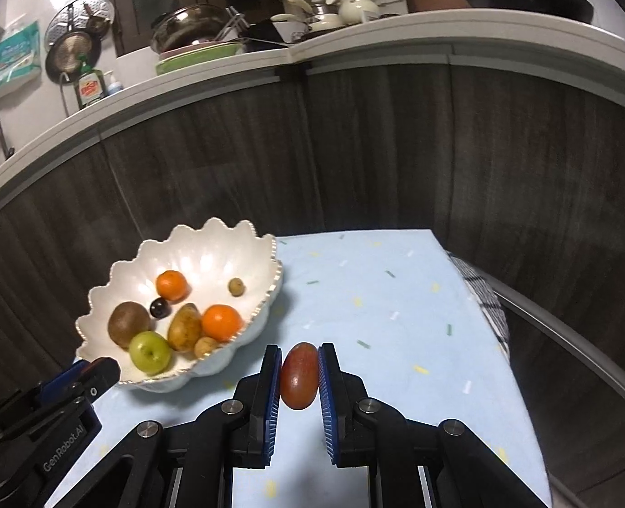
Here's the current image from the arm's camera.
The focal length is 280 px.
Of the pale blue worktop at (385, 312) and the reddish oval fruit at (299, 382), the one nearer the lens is the reddish oval fruit.
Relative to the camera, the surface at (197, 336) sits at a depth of 267 mm.
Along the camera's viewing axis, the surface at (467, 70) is 262 mm out.
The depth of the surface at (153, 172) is 474 mm.
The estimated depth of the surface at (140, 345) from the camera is 244 mm.
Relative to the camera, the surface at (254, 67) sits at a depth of 480 mm.
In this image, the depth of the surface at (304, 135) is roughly 635 mm.
